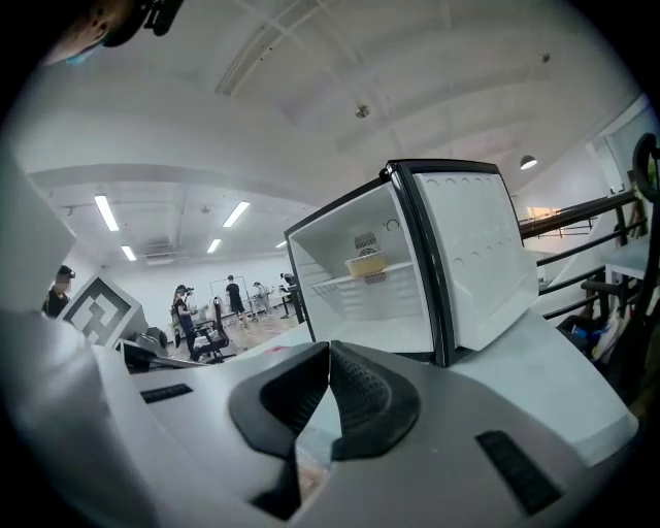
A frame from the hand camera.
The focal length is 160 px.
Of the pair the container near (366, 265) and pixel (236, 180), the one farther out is pixel (236, 180).
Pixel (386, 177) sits 32 centimeters from the camera.
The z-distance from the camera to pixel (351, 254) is 63 centimeters.
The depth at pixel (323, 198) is 227 centimeters.
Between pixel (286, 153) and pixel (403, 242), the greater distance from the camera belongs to pixel (286, 153).
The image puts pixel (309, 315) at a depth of 52 centimeters.
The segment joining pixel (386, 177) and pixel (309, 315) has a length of 46 centimeters.
